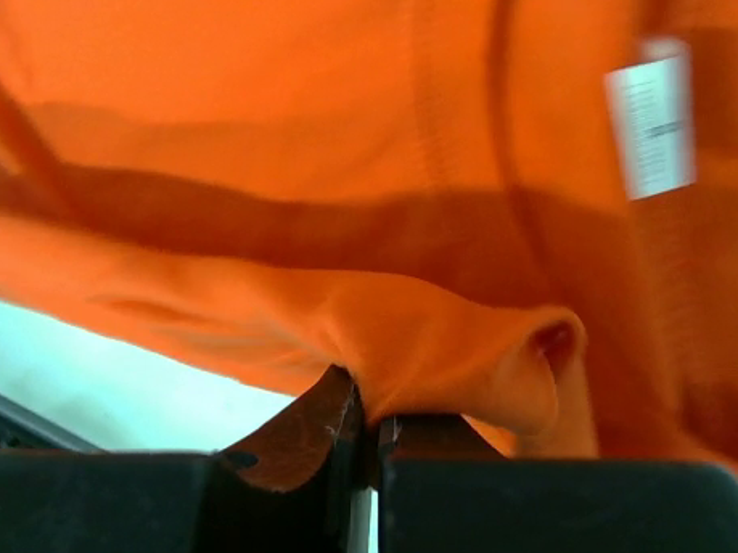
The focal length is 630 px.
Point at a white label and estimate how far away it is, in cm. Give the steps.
Position in the image: (651, 124)
Opposite edges: (647, 42), (654, 195)
Size in the image = √((654 − 647)² + (195 − 42)²) = 153 px
True size ≈ 3.1 cm
Distance from the camera = focal length × true size ÷ size in the image = 630 × 3.1 ÷ 153 = 12.8 cm
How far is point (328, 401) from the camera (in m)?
0.099
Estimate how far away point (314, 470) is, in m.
0.069
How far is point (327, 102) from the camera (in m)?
0.184
